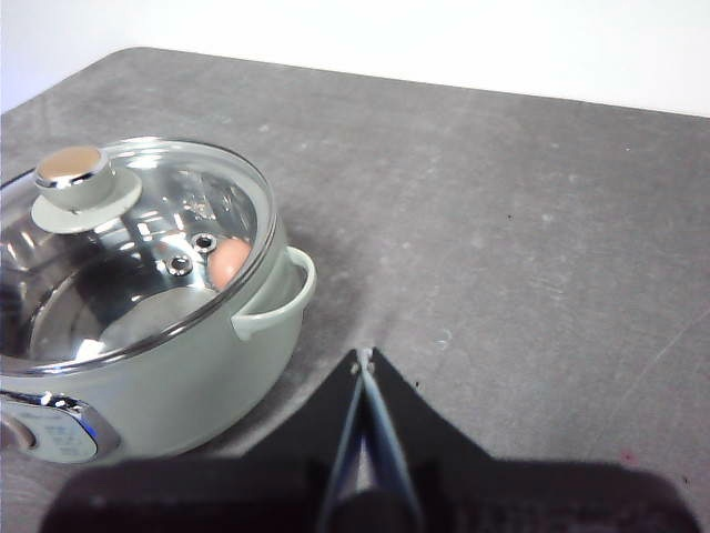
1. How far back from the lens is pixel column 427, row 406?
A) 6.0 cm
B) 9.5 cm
B
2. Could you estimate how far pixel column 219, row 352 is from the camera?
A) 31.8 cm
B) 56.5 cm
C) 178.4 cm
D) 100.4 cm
A
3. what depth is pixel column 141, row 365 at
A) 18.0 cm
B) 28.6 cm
B
